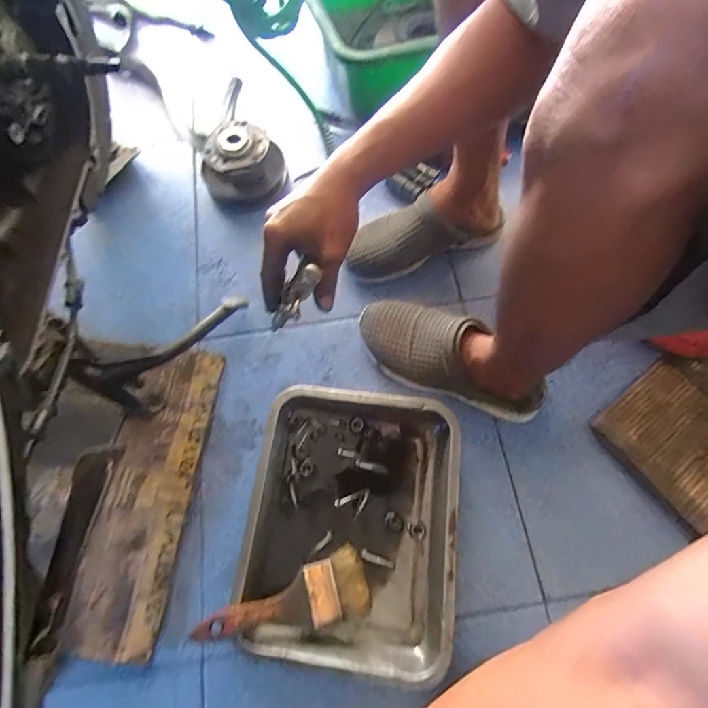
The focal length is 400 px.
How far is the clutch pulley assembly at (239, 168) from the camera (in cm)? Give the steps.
Edges: (200, 167), (287, 167)
True size ≈ 14.3 cm
Size in pixels = 287 - 200 = 87 px
Distance = focal length * true size / size in pixels = 400 * 14.3 / 87 = 65.7 cm
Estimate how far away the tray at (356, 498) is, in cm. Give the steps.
Edges: (347, 390), (347, 672)
True size ≈ 34.0 cm
Size in pixels = 672 - 390 = 282 px
Distance = focal length * true size / size in pixels = 400 * 34.0 / 282 = 48.2 cm
